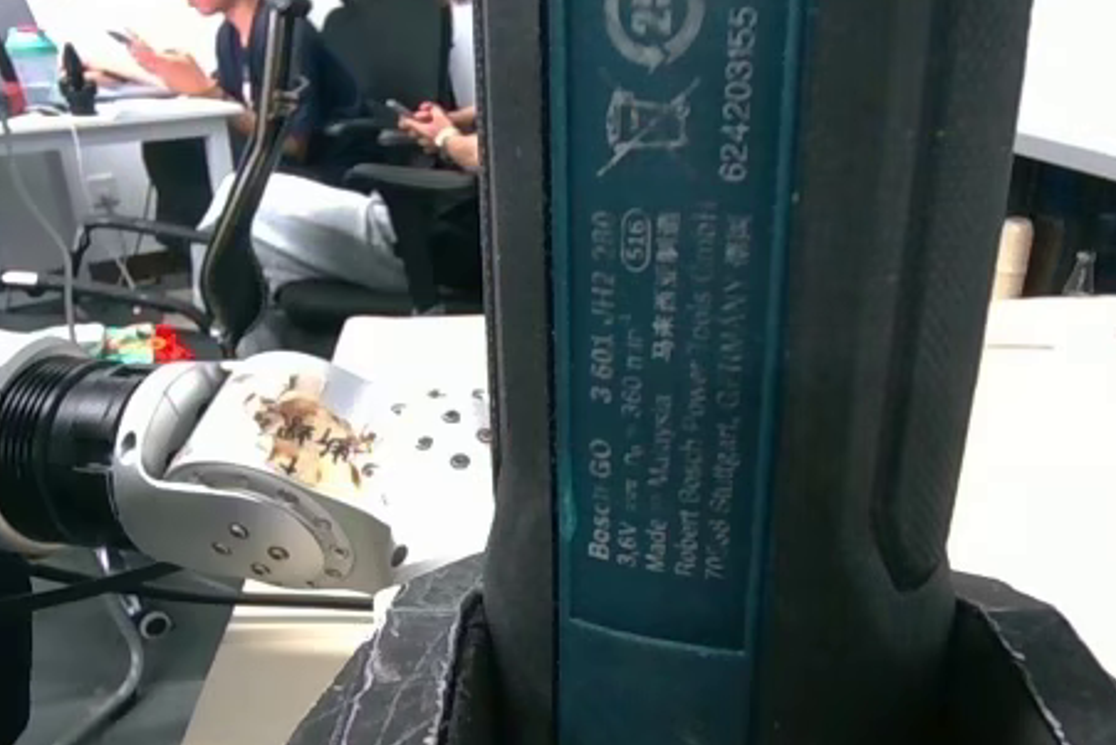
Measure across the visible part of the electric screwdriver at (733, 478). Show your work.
Physical size ≈ 3.1 cm
Endpoints: (498, 478), (956, 478)
Size in the image = 956 − 498 = 458 px
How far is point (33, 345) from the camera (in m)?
0.272
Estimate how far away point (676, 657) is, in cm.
6.7
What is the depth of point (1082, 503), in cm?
44.7
